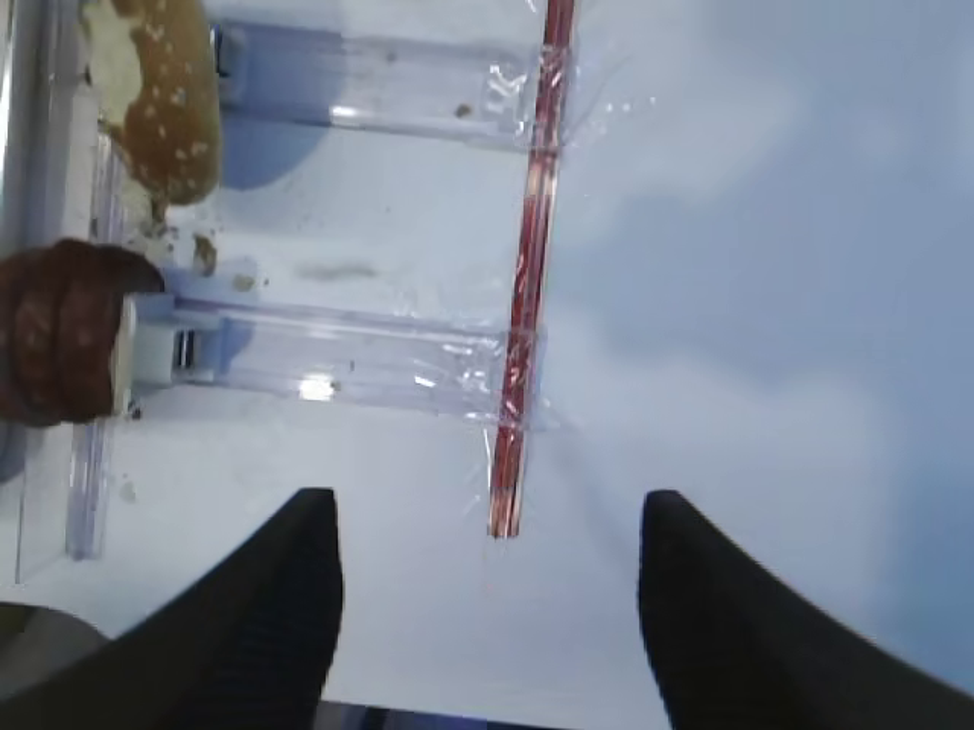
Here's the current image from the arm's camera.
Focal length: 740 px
fingertips → the red strip	19.4 centimeters
